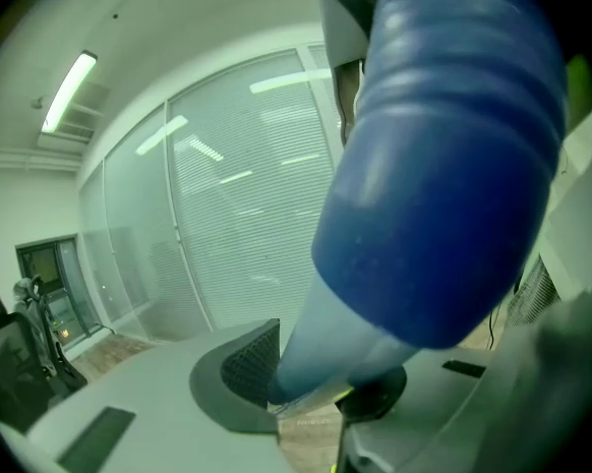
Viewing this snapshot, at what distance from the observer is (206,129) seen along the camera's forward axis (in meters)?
0.934

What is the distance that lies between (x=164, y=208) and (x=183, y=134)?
62.6 centimetres

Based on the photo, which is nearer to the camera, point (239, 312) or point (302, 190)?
point (302, 190)

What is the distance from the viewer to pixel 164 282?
3.750ft

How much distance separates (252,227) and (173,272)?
88.0 cm

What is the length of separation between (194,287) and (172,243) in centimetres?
41.7

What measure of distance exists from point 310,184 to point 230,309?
1.140 meters

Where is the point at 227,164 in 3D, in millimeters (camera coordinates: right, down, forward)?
(-474, -508, 962)

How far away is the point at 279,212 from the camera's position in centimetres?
98.3

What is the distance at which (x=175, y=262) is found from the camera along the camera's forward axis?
43.26 inches

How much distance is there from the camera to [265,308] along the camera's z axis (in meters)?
1.092

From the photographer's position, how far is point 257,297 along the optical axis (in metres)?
1.083

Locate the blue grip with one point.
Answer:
[441, 166]

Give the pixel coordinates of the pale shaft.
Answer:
(318, 338)

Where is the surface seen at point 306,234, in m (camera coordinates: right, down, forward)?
(0.070, -0.013, 0.990)

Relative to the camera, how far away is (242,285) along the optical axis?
1079 mm

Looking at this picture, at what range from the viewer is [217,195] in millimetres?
997
